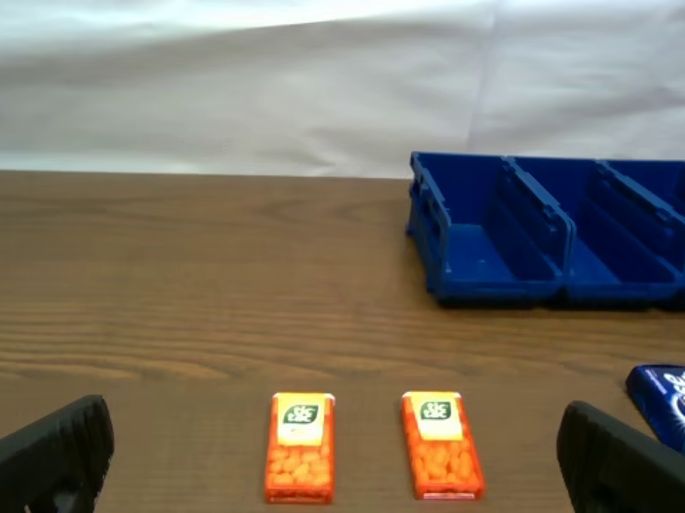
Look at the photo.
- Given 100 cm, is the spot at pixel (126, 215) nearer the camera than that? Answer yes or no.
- yes
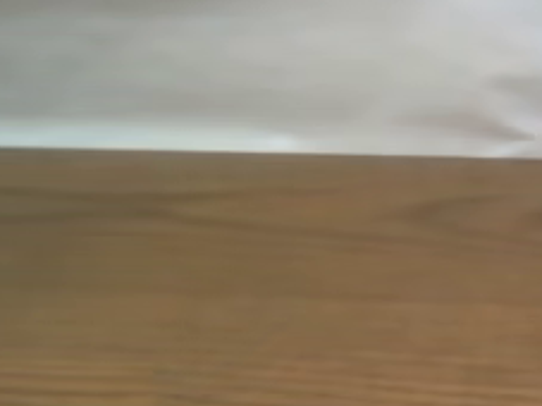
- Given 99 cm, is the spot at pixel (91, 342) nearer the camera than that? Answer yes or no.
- yes
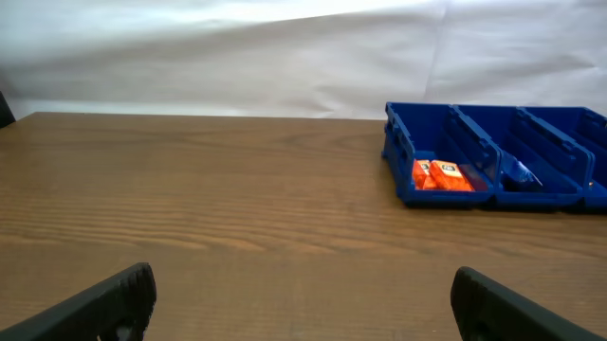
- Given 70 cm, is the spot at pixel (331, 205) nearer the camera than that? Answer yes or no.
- yes
